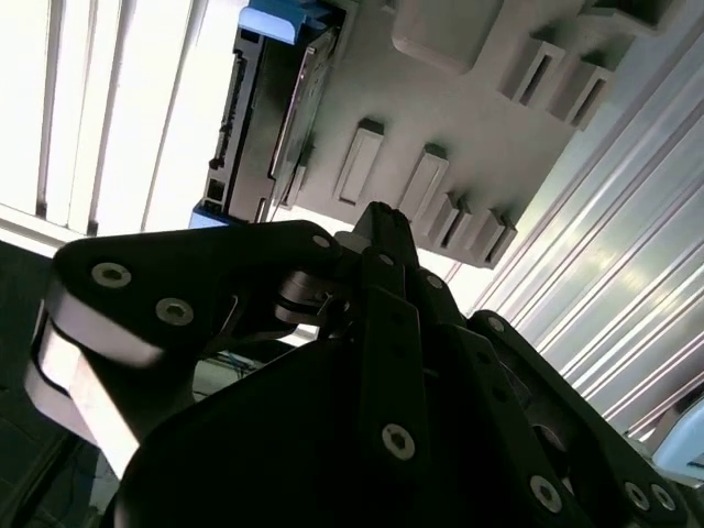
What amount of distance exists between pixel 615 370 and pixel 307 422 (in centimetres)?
43.1

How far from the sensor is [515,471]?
68mm

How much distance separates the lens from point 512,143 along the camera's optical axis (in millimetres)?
291

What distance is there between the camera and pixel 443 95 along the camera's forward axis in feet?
0.905

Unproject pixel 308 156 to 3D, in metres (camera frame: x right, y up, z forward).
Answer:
(-0.028, 0.068, 0.284)

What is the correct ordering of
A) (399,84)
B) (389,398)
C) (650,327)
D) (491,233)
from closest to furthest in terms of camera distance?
(389,398) → (399,84) → (491,233) → (650,327)

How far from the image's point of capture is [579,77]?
259mm

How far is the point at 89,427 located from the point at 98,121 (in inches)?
11.35

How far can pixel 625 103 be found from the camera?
11.04 inches

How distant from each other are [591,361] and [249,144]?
386 millimetres

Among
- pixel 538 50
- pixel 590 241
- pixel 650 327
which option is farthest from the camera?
pixel 650 327

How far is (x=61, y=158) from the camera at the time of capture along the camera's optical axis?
315 mm

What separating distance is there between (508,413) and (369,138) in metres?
0.231

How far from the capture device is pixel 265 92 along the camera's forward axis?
139mm

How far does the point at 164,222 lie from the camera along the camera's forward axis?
34.1cm

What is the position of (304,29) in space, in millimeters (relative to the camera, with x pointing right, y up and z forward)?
(-15, 74, 137)

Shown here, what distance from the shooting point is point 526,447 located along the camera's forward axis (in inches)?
2.93

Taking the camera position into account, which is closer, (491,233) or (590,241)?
(491,233)

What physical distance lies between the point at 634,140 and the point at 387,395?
306 millimetres

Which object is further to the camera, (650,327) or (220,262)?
(650,327)

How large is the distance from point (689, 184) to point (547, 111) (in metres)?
0.125

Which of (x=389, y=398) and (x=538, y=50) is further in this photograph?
(x=538, y=50)

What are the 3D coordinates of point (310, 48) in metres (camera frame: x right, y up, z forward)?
(-0.013, 0.068, 0.138)
